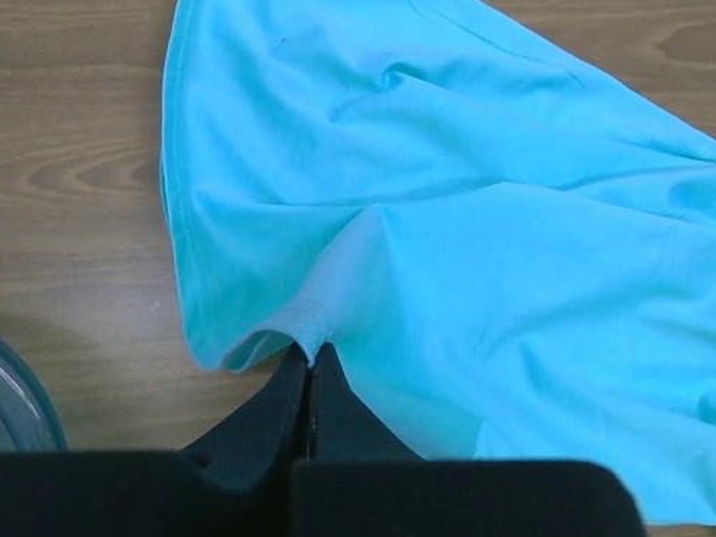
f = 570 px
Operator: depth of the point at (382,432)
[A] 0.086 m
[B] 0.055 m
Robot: [A]
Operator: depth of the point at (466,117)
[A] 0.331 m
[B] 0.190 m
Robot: [A]
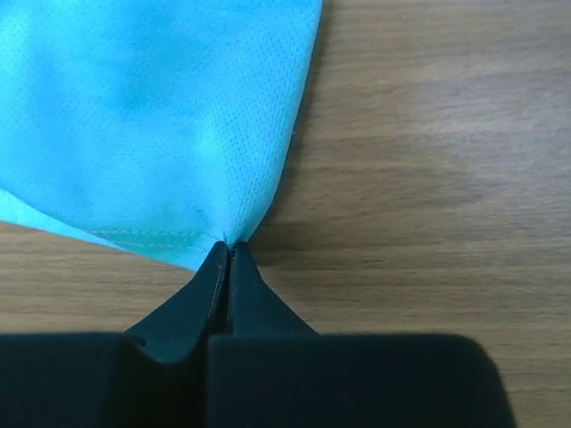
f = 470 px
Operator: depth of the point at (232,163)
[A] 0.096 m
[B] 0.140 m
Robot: [B]
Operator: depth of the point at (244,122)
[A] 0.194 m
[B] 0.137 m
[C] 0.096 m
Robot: [B]
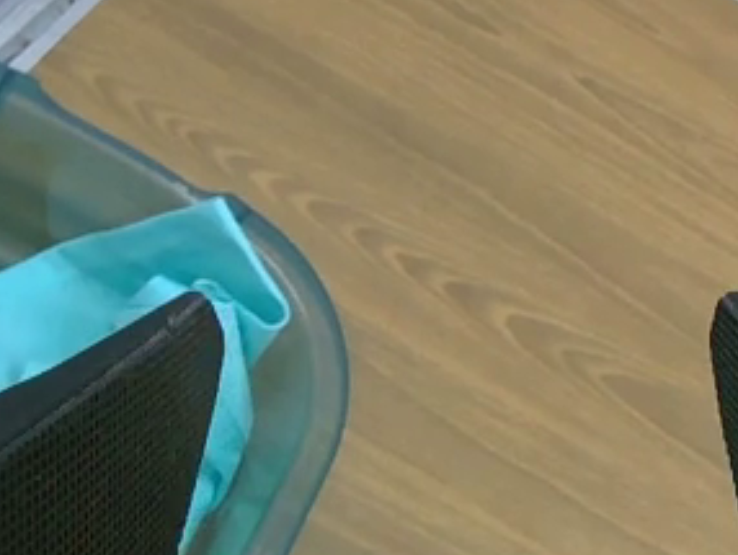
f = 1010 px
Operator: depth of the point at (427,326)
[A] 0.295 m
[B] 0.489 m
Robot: [B]
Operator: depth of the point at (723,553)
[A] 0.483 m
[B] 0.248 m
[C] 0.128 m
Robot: [A]
